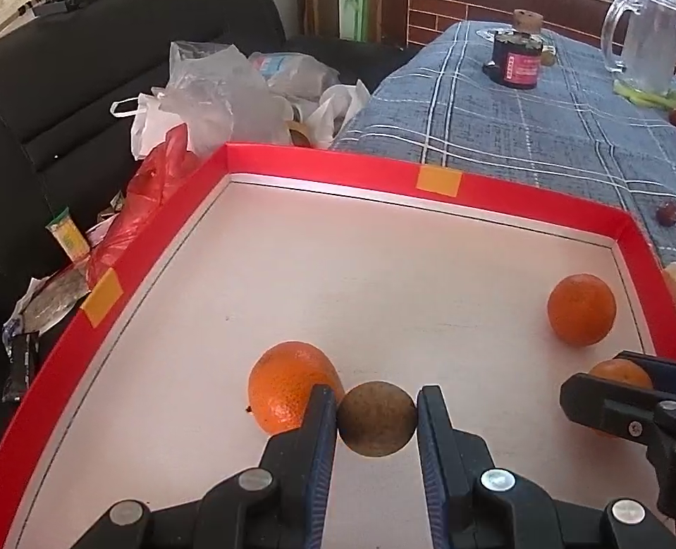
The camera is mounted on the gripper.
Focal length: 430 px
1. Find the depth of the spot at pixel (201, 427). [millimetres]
152 mm.
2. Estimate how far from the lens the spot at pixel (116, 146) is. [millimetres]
817 mm.
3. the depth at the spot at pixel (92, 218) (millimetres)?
806 mm.
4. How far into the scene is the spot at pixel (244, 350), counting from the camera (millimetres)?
179 mm.
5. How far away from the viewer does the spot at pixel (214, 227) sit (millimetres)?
238 mm.
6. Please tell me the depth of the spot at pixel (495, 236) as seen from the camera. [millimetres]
239 mm.
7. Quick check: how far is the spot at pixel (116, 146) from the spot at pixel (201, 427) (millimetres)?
855 mm.
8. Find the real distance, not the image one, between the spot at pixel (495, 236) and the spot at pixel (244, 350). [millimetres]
153 mm.
